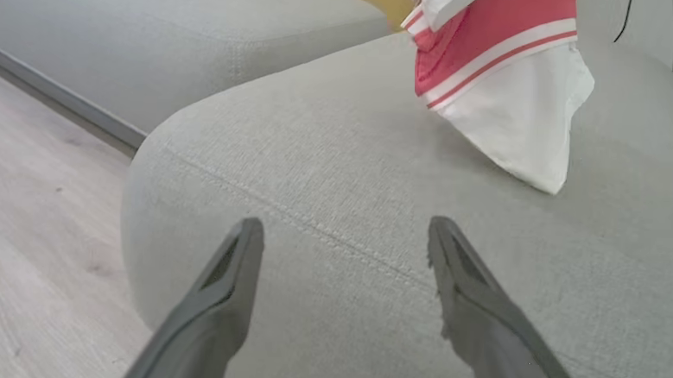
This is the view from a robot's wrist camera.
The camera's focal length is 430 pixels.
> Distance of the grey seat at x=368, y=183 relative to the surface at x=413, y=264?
The actual distance between the surface at x=413, y=264 and the grey seat at x=368, y=183 is close to 0.076 meters.
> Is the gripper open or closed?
The gripper is open, with a gap between its two fingers.
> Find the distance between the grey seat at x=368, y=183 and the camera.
The grey seat at x=368, y=183 lies at roughly 0.335 meters from the camera.
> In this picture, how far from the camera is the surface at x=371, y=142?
From the viewpoint of this photo, the surface at x=371, y=142 is 0.373 meters away.
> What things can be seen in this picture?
Grey upholstered seating, a red and white item that looks like fabric, part of something yellowish, a thin dark strand, a pale floor, gripper fingers
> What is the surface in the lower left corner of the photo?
It is a light wood-look floor.
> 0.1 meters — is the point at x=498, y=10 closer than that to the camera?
no
